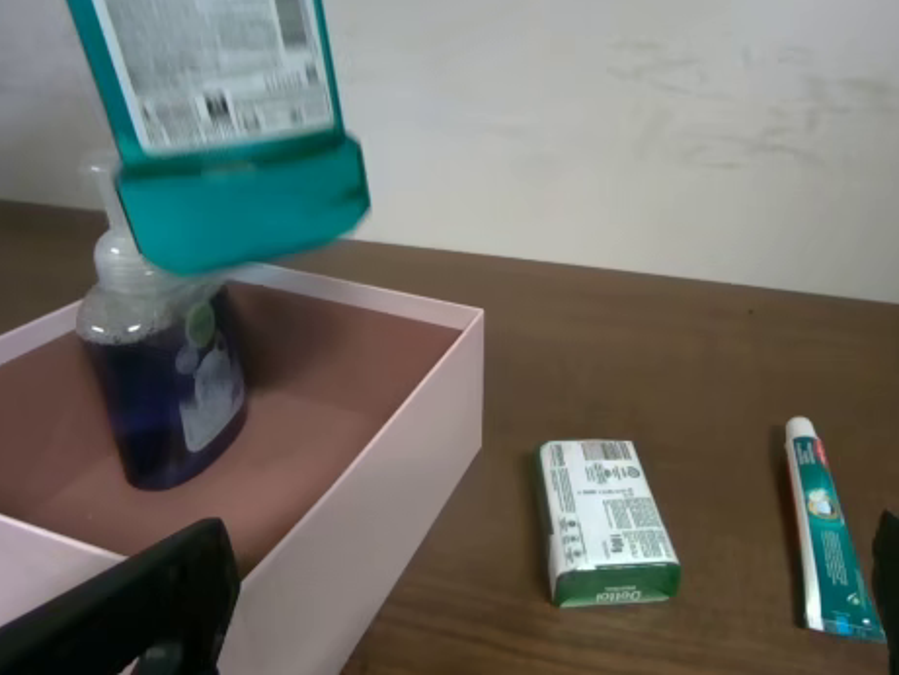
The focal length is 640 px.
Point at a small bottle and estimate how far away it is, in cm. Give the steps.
Location: (156, 332)
Edges: (96, 370), (230, 324)
Size in the image = √((230 - 96)² + (370 - 324)²) = 142 px
Physical size ≈ 6.8 cm
Depth = focal length · physical size / size in the image = 640 · 6.8 / 142 = 30.6 cm
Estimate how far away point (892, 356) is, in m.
0.513
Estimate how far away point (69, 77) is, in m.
0.623
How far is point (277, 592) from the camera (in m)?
0.195
